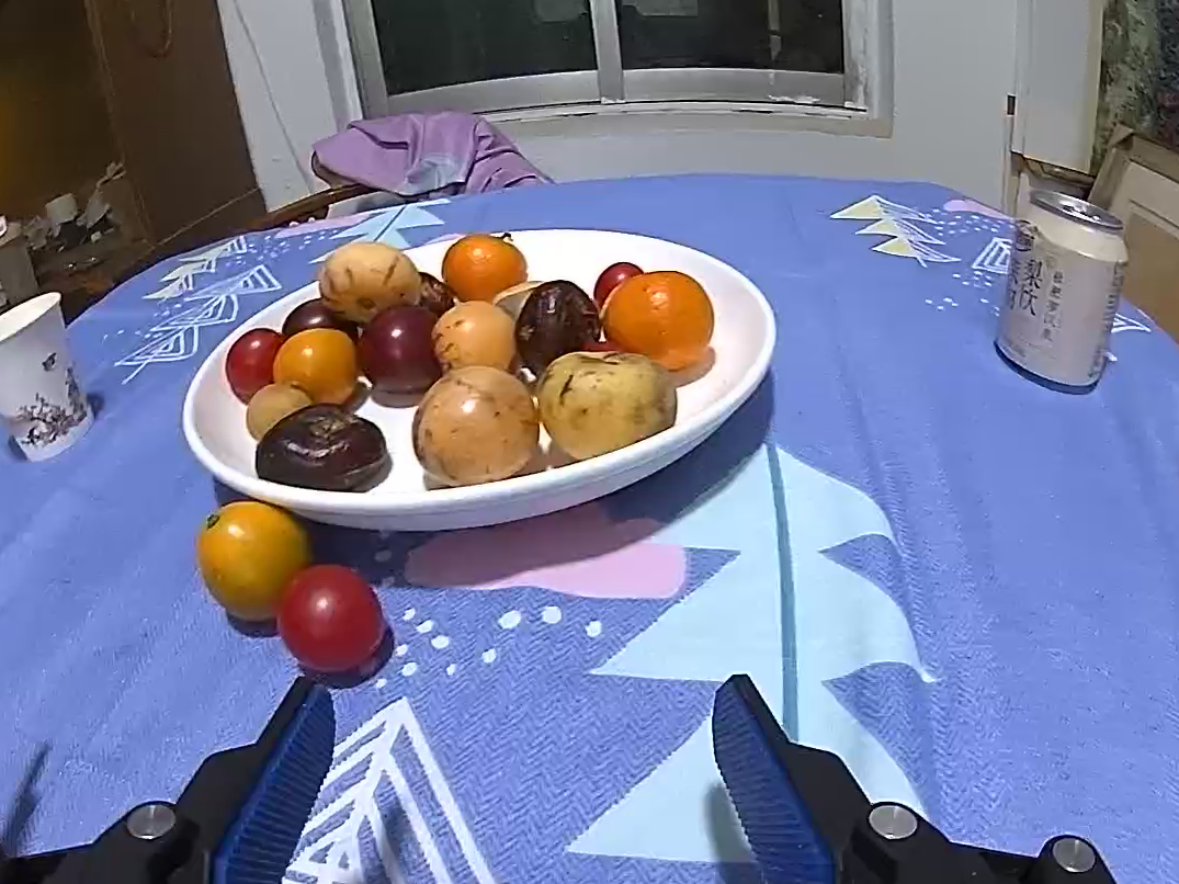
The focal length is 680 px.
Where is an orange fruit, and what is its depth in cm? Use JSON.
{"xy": [659, 312], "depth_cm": 25.2}
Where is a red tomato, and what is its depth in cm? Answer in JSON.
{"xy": [330, 614], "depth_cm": 17.6}
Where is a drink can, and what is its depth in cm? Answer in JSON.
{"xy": [1067, 258], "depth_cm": 22.0}
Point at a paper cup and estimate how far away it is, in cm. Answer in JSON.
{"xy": [19, 357], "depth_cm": 28.8}
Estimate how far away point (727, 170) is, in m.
1.206
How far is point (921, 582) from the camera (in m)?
0.182
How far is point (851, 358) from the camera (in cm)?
29.3
